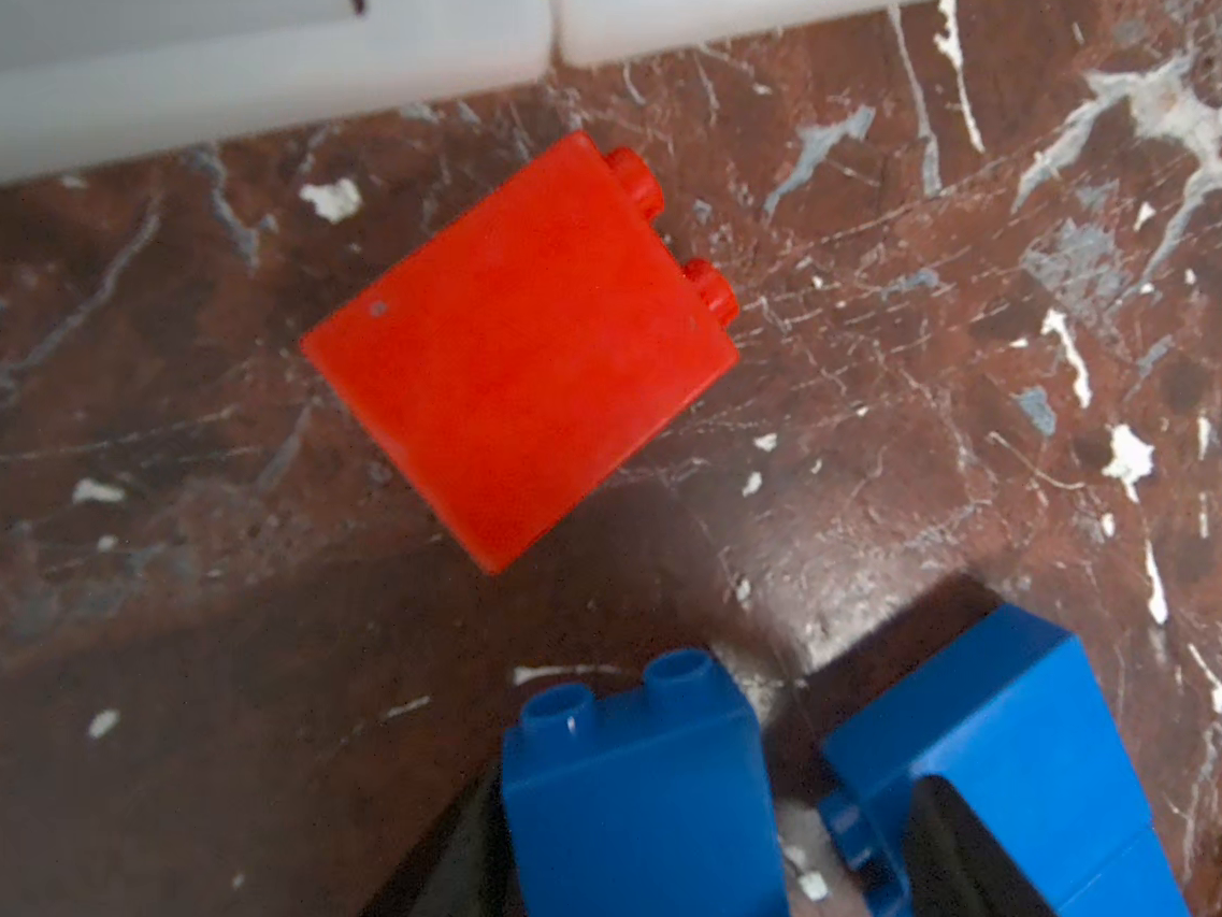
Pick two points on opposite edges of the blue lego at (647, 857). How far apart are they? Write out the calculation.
Physical size ≈ 3.0 cm
Edge pixels: (519, 882), (776, 832)
Apparent size = sqrt((776 - 519)^2 + (882 - 832)^2) = 262 px
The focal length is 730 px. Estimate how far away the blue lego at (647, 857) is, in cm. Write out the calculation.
Depth = focal length * physical size / apparent size = 730 * 3.0 / 262 = 8.4 cm
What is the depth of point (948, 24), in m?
0.112
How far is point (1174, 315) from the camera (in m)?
0.126
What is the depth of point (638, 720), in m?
0.088
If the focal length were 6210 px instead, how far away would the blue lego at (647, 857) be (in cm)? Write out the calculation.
Depth = focal length * physical size / apparent size = 6210 * 3.0 / 262 = 71.1 cm
